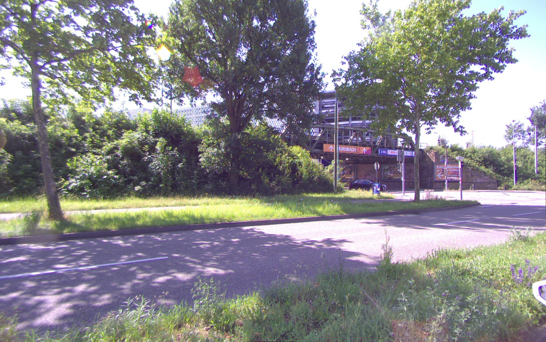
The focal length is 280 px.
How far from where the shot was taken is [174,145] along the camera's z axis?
23.9 m

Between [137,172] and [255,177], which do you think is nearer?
[137,172]

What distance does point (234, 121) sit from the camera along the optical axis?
22.7 meters

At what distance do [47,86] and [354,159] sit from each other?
49112 mm

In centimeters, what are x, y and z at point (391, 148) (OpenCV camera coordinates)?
(1849, -368, 4454)

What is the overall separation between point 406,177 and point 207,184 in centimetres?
3911

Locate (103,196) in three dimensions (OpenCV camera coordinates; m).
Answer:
(-10.86, 1.40, 17.67)

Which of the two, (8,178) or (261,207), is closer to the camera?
(261,207)

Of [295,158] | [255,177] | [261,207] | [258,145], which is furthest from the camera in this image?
[295,158]

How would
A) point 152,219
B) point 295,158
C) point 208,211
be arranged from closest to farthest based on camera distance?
point 152,219
point 208,211
point 295,158

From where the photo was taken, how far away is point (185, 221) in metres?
8.87

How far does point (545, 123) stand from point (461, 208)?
207 ft

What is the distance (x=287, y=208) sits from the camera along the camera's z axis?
11.4m

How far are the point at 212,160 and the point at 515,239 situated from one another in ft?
62.2

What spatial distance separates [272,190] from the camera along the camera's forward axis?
78.2 ft

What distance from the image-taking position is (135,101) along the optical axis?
34.7ft

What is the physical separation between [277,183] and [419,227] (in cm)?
1615

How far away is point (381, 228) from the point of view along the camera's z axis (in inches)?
345

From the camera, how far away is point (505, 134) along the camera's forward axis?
53.6m

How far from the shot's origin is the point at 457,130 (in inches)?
772

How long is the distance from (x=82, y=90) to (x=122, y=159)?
373 inches

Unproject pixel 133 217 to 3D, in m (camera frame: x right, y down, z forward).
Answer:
(-4.55, 1.35, 8.99)

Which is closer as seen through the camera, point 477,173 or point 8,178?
point 8,178
